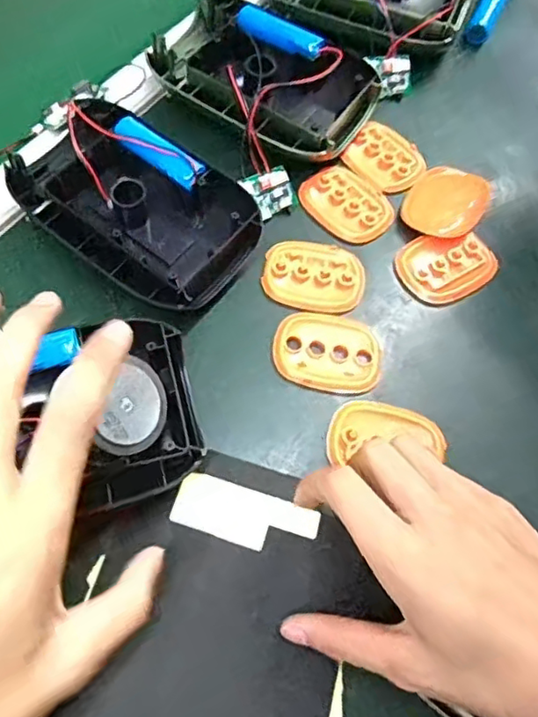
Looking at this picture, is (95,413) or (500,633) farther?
(500,633)

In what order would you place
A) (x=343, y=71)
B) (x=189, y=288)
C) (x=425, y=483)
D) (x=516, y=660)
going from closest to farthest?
1. (x=516, y=660)
2. (x=425, y=483)
3. (x=189, y=288)
4. (x=343, y=71)

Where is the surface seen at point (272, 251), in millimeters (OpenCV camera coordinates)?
(1, -70, 386)

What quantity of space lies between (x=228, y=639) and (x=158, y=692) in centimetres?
4.0

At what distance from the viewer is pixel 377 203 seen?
41.1cm

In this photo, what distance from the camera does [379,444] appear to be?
0.304 metres

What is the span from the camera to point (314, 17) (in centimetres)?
46.2

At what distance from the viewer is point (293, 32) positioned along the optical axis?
42.5 centimetres

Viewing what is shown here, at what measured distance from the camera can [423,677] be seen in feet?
0.865

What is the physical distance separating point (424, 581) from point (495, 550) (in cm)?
3.2

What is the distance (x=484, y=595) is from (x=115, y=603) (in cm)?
14.4

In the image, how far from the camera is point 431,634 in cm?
25.5

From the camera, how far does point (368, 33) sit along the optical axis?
0.451 m

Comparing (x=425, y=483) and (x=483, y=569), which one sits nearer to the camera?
(x=483, y=569)

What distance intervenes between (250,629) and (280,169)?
0.280 meters

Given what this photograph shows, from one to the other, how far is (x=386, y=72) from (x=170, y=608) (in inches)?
15.63

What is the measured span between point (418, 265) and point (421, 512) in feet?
0.576

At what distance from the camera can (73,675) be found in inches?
8.53

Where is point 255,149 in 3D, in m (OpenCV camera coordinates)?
(-0.010, -0.139, 0.394)

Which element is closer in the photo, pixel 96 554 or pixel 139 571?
pixel 139 571

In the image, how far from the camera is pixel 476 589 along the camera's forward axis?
0.250 metres

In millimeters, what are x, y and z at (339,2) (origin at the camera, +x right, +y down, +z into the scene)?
(53, -274, 455)

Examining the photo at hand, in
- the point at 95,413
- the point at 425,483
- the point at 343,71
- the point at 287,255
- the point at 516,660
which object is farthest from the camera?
the point at 343,71
